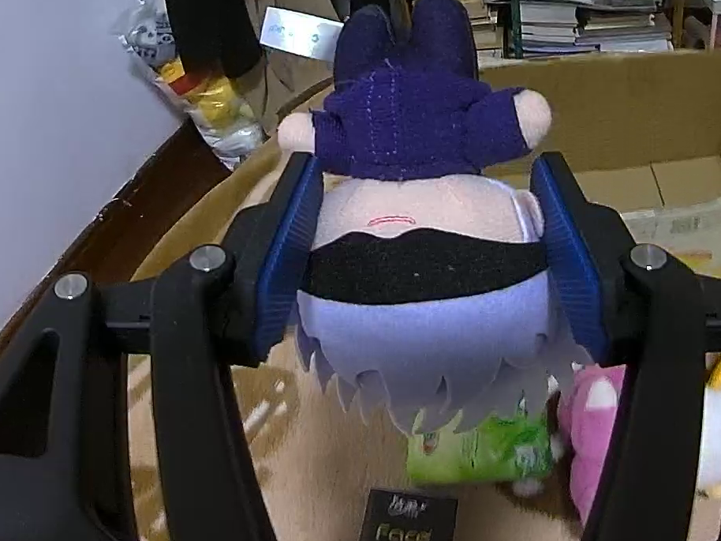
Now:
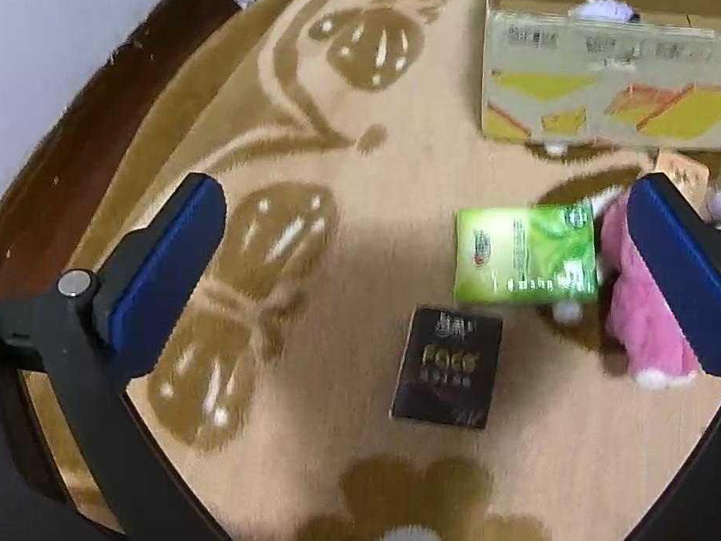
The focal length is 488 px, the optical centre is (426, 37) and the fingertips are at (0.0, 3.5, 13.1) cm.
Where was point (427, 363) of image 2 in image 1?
[381, 539]
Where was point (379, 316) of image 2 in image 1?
[339, 492]
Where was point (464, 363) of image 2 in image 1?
[417, 539]
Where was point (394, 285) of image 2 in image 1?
[351, 464]
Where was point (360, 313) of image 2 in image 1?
[321, 489]
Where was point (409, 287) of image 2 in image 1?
[364, 468]
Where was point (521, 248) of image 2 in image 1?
[470, 436]
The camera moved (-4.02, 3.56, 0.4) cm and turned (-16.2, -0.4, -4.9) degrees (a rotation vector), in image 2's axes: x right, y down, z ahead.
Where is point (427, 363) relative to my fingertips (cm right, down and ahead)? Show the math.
In image 1: (381, 539)
Lens distortion: too large to triangulate
Estimated depth ≈ 20.0 cm
Right of the camera ≈ 0.0 cm
Down from the camera ≈ 15.9 cm
From the fingertips = (right, down, depth) - fingertips = (0.0, 15.9, 20.0) - (0.0, 3.5, 13.1) = (0.0, 12.4, 6.9) cm
Would the fingertips close on that exact spot? no
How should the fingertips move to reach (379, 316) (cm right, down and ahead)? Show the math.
In image 1: (339, 492)
Lens distortion: too large to triangulate
Estimated depth ≈ 23.9 cm
Right of the camera ≈ -2.6 cm
Down from the camera ≈ 15.5 cm
From the fingertips = (right, down, depth) - fingertips = (-2.6, 15.5, 23.9) - (0.0, 3.5, 13.1) = (-2.6, 12.0, 10.8) cm
Would the fingertips close on that exact spot? no
